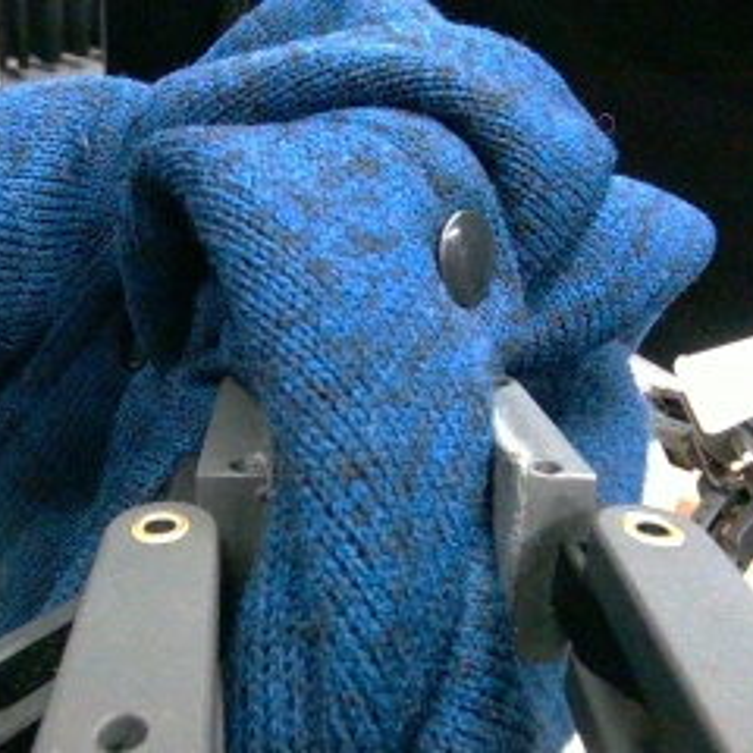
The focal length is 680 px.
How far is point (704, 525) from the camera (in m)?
0.39
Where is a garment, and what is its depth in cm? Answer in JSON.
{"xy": [346, 362], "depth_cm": 7.4}
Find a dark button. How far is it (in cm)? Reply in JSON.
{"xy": [465, 255], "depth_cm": 8.5}
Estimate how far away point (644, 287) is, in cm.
9.8
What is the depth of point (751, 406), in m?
0.36
